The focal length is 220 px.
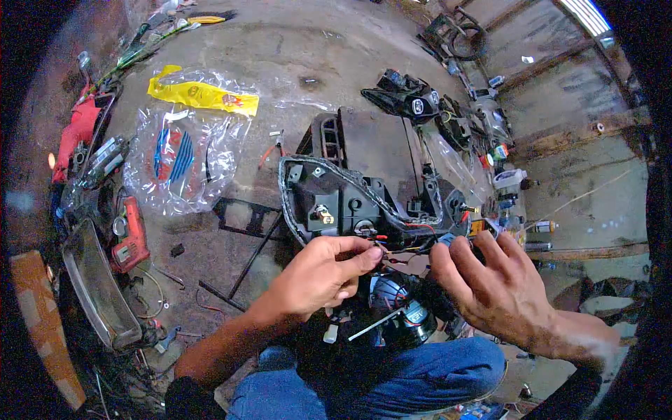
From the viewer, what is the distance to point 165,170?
0.45 m

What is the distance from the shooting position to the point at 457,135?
859mm

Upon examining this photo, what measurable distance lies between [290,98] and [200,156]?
1.229 ft

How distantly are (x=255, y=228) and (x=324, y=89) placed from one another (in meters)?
0.58

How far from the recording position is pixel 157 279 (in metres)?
0.42

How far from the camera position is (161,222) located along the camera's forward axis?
0.45 meters

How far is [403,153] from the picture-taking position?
1.405 feet

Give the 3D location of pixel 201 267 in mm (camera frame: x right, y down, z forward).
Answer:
(-369, 155, 491)

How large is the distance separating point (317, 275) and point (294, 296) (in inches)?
1.17

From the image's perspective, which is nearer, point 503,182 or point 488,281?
point 488,281

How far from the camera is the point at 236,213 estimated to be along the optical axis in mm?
551

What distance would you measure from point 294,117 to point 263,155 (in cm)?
17.7

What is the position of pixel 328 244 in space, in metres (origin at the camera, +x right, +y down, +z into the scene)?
(-0.008, 0.037, 0.235)

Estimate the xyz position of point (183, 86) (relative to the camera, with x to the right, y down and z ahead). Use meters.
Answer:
(-0.489, -0.398, 0.469)

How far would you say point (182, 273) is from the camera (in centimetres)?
46.2

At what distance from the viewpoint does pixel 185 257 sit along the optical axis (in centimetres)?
47.5

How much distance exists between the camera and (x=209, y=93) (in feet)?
1.69

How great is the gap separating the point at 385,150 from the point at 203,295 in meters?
0.58

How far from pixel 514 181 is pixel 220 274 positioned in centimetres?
142.6
